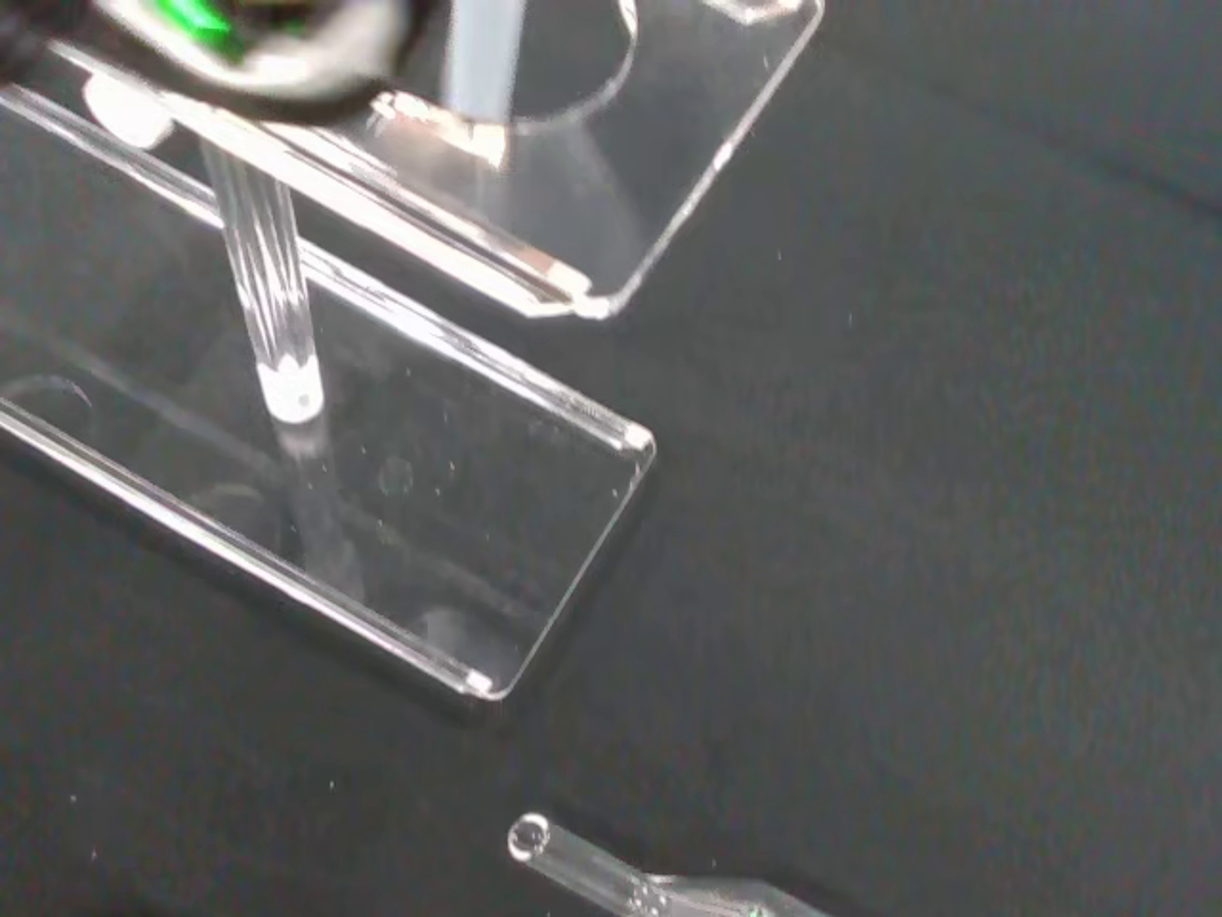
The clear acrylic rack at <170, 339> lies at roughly thirty-five centimetres from the camera.
